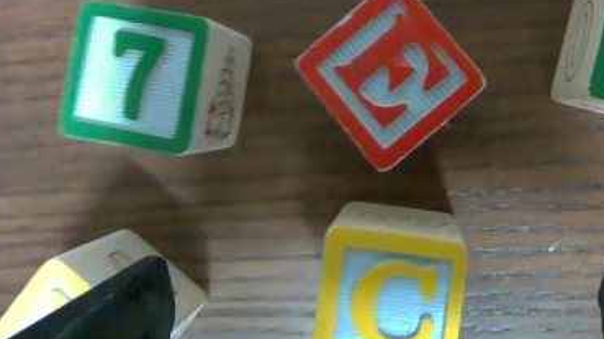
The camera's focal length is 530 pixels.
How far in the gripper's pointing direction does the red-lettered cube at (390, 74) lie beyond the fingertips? 30 mm
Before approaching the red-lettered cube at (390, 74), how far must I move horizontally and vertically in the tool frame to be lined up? right by 3 mm / up by 29 mm
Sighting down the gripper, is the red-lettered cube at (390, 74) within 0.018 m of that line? no
